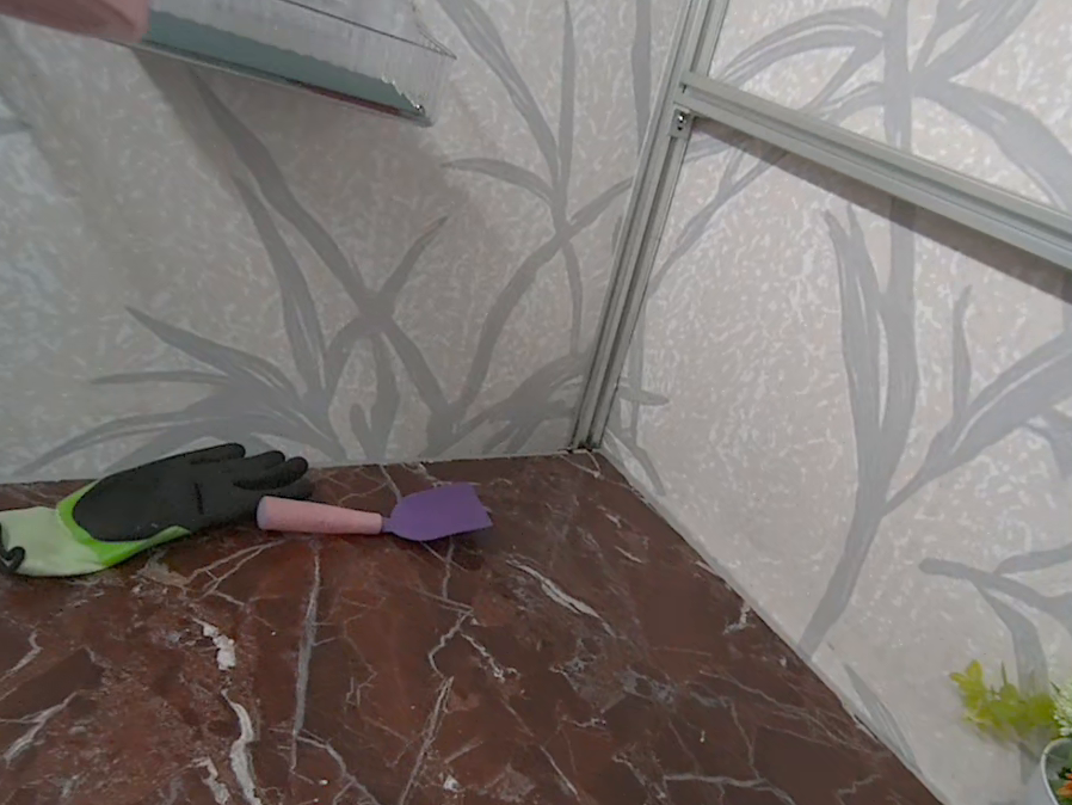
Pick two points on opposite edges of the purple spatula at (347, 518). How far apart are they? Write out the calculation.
Actual span ≈ 19.6 cm
Edge pixels: (259, 525), (484, 509)
Span in the image = √((484 - 259)² + (525 - 509)²) = 226 px
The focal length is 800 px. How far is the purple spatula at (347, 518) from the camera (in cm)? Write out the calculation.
Depth = focal length × actual span / span in the image = 800 × 19.6 / 226 = 69.4 cm
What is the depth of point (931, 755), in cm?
66.1
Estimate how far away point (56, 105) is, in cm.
61.5
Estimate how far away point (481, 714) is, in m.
0.58
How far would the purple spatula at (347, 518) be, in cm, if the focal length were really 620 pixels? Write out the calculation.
Depth = focal length × actual span / span in the image = 620 × 19.6 / 226 = 53.8 cm
